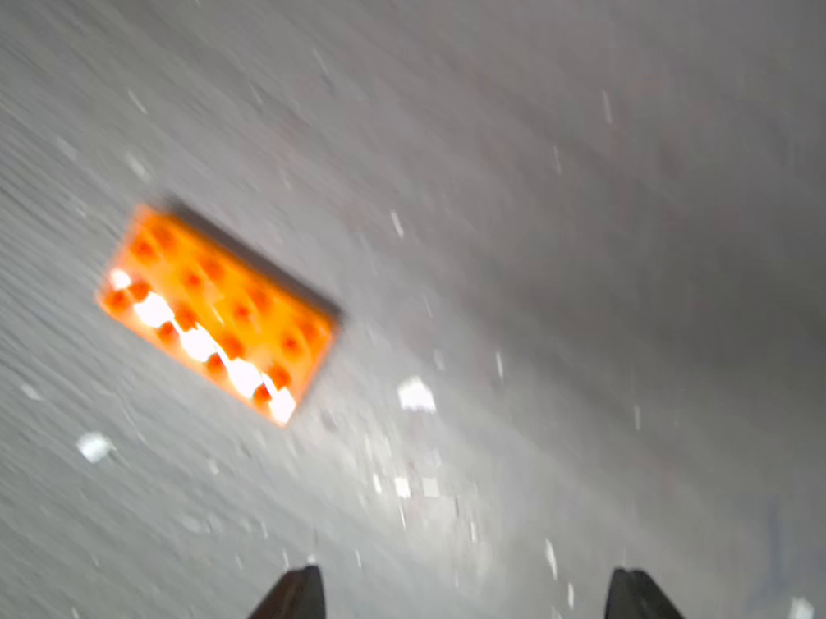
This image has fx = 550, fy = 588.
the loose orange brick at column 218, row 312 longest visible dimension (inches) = 2.6
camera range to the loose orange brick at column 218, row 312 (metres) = 0.160
